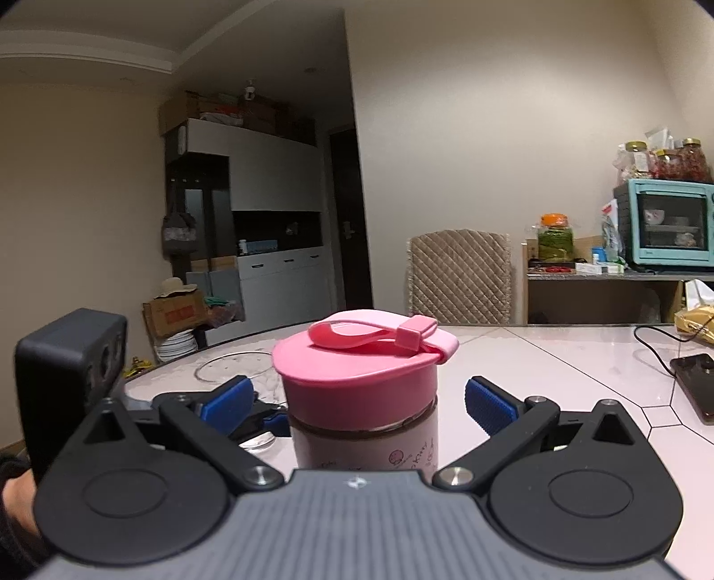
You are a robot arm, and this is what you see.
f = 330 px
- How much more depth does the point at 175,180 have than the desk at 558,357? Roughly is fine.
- 1.7 m
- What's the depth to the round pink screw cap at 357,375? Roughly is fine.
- 0.1 m
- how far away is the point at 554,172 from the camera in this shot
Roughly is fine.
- 1.1 m
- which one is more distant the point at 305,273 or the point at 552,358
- the point at 305,273
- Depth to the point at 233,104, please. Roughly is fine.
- 2.2 m
